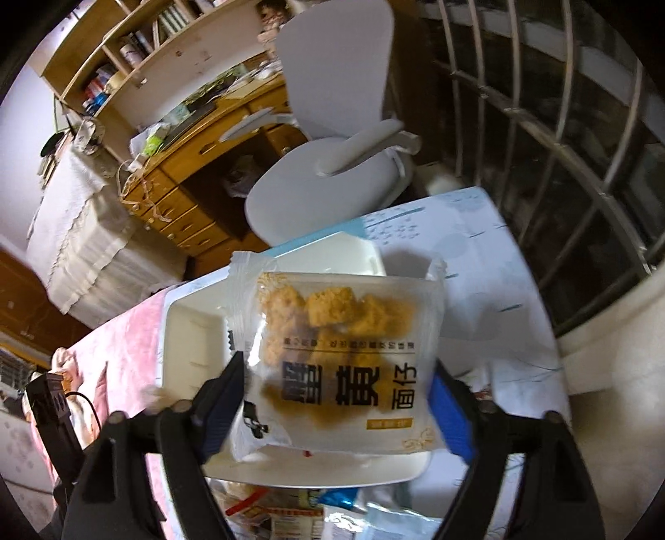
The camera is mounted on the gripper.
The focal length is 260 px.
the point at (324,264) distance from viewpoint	308 mm.
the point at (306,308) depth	102 mm.
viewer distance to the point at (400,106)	611 mm.
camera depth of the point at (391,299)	101 mm.
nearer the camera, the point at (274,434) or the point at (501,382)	The point at (274,434).
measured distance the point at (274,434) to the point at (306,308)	59 mm.
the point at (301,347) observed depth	98 mm.
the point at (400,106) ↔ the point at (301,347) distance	791 mm.
